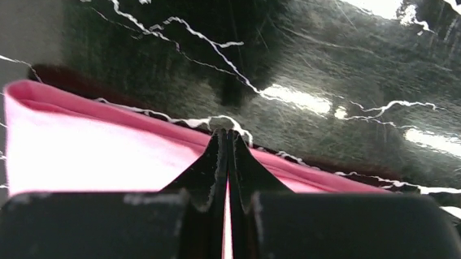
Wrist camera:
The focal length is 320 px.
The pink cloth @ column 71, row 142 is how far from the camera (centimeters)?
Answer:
16cm
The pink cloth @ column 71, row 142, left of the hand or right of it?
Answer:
left
